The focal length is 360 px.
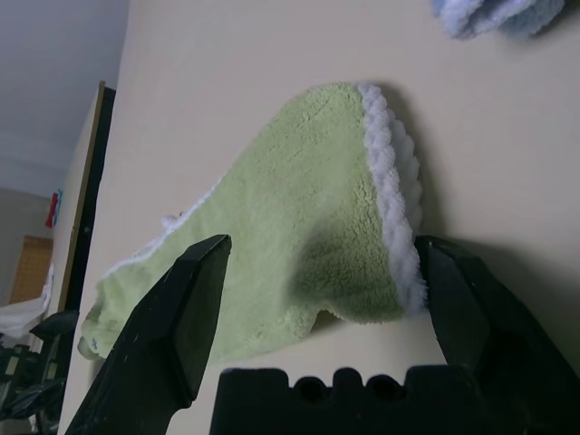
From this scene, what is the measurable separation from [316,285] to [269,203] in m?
0.054

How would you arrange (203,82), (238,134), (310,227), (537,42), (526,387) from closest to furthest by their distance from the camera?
(526,387)
(537,42)
(310,227)
(238,134)
(203,82)

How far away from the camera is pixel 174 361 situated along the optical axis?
8.2cm

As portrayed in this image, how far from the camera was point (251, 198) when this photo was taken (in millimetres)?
188

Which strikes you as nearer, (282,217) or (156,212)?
(282,217)

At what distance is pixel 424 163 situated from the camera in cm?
13.2

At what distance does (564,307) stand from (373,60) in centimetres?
12.5

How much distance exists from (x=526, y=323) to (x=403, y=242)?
1.84 inches

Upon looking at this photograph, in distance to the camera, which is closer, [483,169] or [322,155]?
[483,169]

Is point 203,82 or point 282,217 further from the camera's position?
point 203,82

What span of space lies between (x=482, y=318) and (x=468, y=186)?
50 millimetres

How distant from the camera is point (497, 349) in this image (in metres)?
0.078

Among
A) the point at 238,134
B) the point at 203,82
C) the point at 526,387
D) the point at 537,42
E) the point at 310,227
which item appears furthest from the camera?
the point at 203,82

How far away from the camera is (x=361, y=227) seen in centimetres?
12.8

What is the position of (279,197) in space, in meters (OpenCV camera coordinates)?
(-0.003, -0.010, 0.172)

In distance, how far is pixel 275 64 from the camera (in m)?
0.244

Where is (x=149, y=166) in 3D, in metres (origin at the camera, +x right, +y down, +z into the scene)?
(-0.186, -0.071, 0.487)

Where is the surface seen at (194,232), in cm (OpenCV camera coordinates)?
(-6.0, 0.9, 23.3)

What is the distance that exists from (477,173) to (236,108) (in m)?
0.211

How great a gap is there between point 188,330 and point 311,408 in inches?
1.54

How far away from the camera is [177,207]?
351 mm

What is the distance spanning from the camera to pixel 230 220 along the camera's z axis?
0.201 m

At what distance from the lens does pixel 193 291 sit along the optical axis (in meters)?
0.094
